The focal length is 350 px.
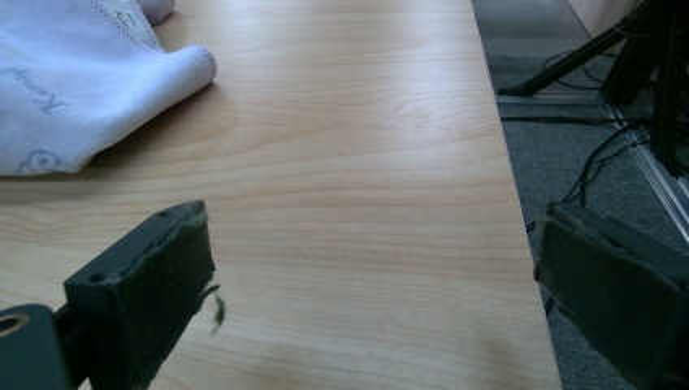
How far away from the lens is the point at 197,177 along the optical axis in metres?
0.17

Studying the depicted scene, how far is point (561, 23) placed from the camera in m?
1.72

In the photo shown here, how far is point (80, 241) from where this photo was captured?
15.3 centimetres

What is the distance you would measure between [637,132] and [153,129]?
1548 millimetres

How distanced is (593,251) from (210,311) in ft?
0.39

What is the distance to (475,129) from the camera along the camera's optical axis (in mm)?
184

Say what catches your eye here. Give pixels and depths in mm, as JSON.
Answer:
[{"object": "cloth", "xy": [90, 90], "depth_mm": 182}]

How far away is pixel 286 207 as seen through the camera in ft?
0.52

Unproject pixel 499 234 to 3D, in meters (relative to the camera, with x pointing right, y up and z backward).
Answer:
(0.062, -0.016, -0.140)

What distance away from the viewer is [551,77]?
131.5cm

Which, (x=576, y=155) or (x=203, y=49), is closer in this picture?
(x=203, y=49)

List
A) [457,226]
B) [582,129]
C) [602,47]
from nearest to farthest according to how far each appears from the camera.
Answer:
[457,226] → [602,47] → [582,129]

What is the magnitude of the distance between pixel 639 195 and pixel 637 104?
1.617ft

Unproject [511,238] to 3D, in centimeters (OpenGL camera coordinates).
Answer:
(6.6, -1.7, -13.9)

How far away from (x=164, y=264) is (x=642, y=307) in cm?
8.9

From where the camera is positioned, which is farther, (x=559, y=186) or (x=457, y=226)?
(x=559, y=186)

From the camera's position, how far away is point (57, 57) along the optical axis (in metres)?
0.19

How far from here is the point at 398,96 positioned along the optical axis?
0.21 metres
